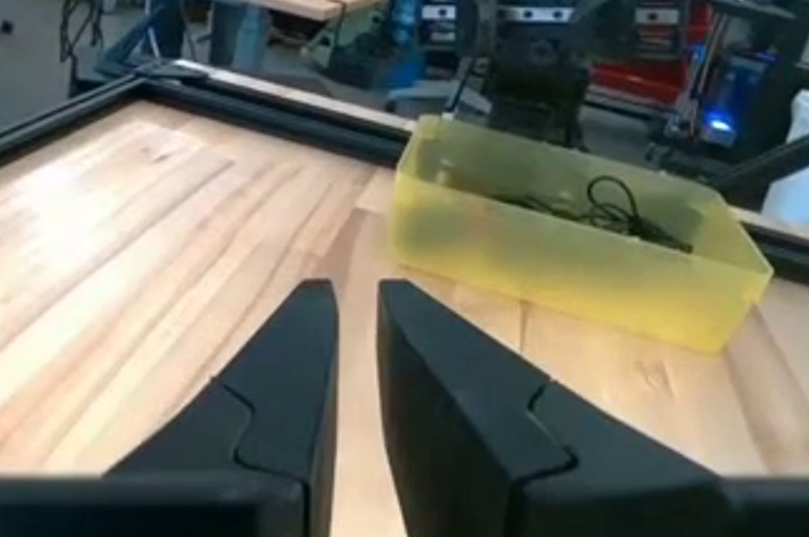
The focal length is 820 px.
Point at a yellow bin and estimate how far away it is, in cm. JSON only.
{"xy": [473, 239], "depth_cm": 55.8}
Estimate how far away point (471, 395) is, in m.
0.072
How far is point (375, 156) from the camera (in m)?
0.787
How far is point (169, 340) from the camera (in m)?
0.442
